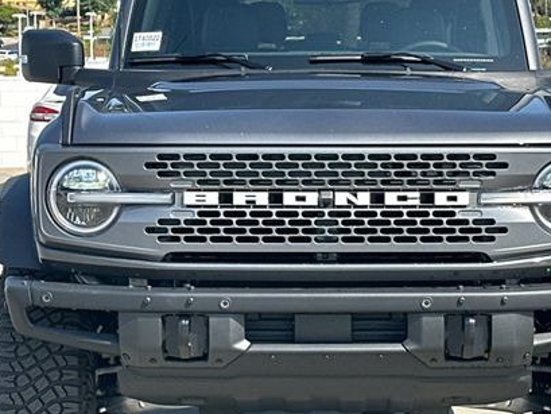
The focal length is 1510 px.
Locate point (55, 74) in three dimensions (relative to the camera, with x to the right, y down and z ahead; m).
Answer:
(-0.84, -0.51, 5.83)

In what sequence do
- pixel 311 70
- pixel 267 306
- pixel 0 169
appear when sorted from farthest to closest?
pixel 0 169, pixel 311 70, pixel 267 306

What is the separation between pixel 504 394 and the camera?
4.62m

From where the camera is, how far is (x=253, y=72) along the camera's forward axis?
5.58 m

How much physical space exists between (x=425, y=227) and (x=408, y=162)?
197 mm

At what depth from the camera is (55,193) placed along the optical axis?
14.9 ft

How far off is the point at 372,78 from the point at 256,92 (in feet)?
1.83

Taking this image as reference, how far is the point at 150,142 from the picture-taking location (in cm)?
453

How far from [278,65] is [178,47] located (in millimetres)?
428

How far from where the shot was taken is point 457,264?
4.44m

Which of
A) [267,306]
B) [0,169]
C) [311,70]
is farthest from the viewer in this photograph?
[0,169]

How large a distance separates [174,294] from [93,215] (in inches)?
14.6

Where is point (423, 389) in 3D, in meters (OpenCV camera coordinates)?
(0.45, 0.55, 4.53)

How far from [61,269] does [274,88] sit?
1027 millimetres

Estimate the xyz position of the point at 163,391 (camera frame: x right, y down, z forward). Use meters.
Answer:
(-0.34, 0.56, 4.60)

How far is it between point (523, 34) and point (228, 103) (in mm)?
1589

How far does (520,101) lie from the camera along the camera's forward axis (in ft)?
16.3

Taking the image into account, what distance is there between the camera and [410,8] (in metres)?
6.04

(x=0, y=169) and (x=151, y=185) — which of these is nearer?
(x=151, y=185)

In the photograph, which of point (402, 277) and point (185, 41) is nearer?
point (402, 277)

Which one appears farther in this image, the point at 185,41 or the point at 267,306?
the point at 185,41

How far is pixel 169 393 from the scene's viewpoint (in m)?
4.60

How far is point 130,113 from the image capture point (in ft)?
15.5
